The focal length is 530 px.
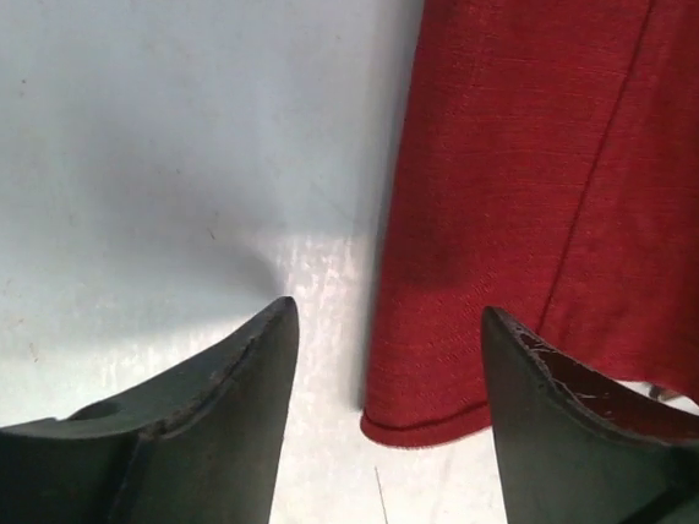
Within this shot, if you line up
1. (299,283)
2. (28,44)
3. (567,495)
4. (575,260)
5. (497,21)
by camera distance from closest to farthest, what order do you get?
(567,495) → (28,44) → (497,21) → (299,283) → (575,260)

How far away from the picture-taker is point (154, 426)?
70 mm

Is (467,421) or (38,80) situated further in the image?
(467,421)

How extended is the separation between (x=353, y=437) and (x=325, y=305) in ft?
0.200

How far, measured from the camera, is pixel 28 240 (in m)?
0.126

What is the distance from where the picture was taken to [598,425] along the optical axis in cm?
6.5

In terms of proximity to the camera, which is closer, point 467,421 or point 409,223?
point 409,223

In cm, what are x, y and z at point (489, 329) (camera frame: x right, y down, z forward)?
(3.6, 1.8, 13.4)

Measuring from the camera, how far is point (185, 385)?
0.092 meters

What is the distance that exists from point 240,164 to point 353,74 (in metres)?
0.037

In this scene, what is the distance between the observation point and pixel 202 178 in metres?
0.132

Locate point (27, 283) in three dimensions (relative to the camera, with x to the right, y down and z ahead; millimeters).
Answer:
(-75, 5, 130)

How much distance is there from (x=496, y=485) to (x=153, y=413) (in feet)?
0.696

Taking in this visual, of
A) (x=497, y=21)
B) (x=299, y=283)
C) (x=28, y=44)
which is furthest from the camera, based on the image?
(x=299, y=283)

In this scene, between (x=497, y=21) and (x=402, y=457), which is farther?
(x=402, y=457)

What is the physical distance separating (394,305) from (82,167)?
3.55 inches

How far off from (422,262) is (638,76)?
9.2cm

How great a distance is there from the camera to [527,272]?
0.177 meters

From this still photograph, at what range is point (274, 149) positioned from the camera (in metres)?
0.136

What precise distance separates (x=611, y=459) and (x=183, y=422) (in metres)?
0.055

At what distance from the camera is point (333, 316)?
16.6 centimetres

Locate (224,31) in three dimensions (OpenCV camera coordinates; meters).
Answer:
(-0.028, -0.052, 0.119)

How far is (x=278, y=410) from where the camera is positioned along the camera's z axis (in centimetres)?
12.4
